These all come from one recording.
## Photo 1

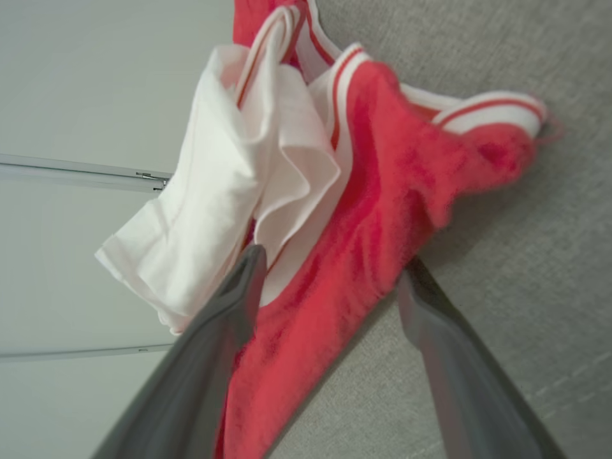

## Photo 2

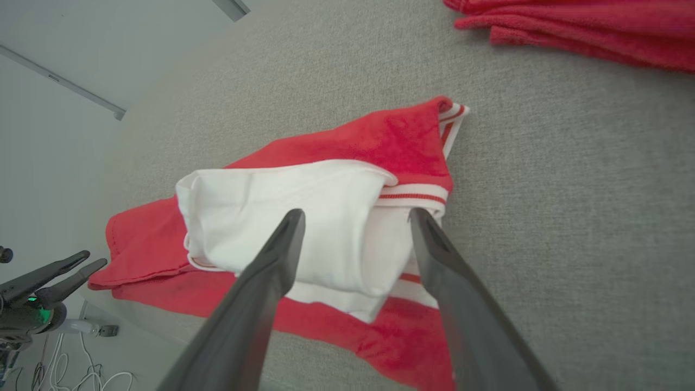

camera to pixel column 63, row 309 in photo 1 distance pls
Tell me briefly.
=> Somewhere near 114.2 centimeters.
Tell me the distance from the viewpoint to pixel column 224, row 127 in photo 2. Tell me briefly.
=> 27.6 centimeters from the camera.
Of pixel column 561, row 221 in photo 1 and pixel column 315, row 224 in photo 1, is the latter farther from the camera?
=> Yes
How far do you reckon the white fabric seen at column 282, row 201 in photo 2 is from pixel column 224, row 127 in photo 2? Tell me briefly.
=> Straight line: 18.9 centimeters.
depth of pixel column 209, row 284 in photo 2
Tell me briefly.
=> I'd estimate 21.7 centimeters.
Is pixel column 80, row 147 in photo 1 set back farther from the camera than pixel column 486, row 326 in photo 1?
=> Yes
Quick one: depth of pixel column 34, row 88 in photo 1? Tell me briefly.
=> About 62.0 centimeters.
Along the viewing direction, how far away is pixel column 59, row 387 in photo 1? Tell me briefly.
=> I'd estimate 131.8 centimeters.
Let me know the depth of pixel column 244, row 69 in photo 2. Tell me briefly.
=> Close to 29.2 centimeters.
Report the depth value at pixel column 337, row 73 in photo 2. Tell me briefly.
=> I'd estimate 20.3 centimeters.
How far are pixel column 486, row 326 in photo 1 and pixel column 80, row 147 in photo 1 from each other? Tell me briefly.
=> approx 88.9 centimeters
